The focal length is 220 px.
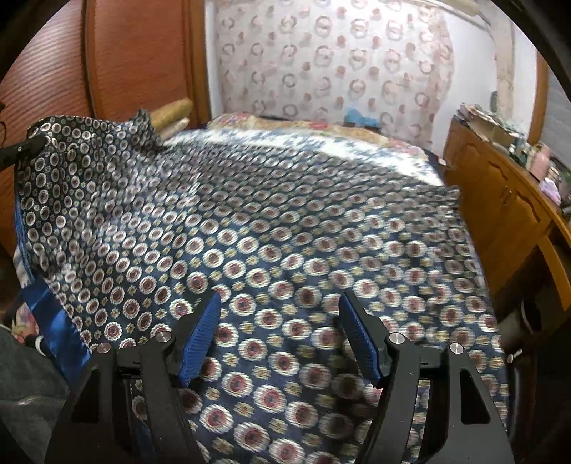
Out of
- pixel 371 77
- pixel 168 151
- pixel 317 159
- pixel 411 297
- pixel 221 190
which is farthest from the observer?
pixel 371 77

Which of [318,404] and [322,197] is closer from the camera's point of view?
[318,404]

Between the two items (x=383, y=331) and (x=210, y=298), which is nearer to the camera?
(x=383, y=331)

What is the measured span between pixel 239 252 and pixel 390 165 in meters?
0.27

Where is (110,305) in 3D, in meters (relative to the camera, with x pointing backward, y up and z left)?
(-0.132, -0.055, 0.136)

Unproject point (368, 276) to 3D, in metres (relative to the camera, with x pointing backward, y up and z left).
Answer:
(-0.149, -0.029, -0.064)

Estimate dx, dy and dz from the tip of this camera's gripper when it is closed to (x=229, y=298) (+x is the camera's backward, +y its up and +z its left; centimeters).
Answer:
(-1.0, -0.4, 3.5)

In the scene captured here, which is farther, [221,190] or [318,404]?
[221,190]

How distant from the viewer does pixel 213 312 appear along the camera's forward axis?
0.10 m

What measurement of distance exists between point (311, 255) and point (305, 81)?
2086mm

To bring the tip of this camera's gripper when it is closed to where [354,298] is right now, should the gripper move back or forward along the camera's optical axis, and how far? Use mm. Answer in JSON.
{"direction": "back", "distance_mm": 26}

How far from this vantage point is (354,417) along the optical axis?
8.0 centimetres

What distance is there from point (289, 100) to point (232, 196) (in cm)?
204.6

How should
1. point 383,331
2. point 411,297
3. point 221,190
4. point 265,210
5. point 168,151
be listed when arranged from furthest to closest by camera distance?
point 168,151 → point 221,190 → point 265,210 → point 411,297 → point 383,331

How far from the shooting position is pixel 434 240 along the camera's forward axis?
16.1 cm

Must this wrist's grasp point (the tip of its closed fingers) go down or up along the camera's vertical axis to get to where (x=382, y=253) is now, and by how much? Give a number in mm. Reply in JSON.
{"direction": "up", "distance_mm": 23}

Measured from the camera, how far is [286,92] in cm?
177.8

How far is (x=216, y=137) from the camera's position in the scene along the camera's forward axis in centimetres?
38.6

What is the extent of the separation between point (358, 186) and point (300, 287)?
146mm

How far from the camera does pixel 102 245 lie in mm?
178

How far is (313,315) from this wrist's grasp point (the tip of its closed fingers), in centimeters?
2.3

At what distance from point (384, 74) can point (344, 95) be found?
0.45m

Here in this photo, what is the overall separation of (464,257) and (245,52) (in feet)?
7.72

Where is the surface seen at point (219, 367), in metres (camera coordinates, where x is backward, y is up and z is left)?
(-0.105, -0.073, 0.034)

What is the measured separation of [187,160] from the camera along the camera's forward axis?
1.008 feet

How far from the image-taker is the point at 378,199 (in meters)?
0.21

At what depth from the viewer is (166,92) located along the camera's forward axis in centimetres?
94.4
